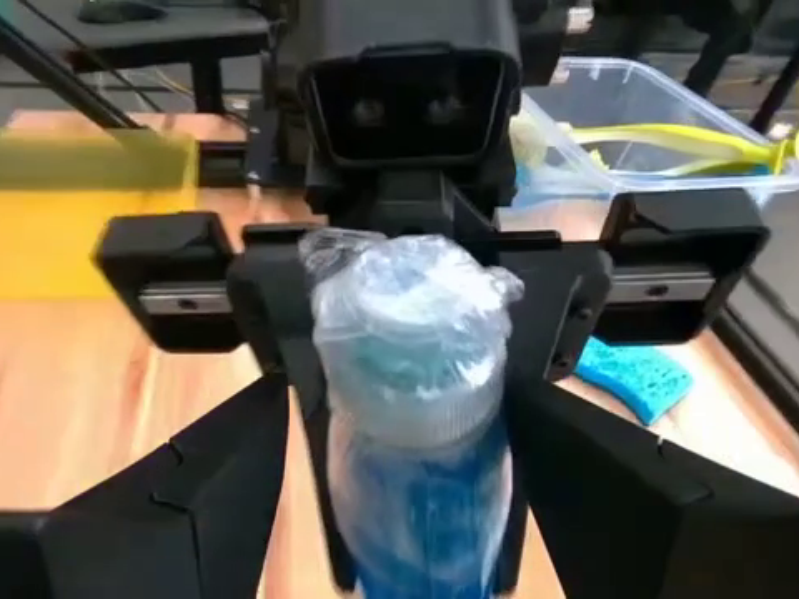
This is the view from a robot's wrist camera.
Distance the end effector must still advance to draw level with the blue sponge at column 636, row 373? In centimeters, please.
27.5 centimeters
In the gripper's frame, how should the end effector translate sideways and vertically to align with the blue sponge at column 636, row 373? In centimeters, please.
20.9 centimeters to the right / 14.4 centimeters down
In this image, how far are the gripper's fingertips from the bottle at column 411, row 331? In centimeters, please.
2.4 centimeters
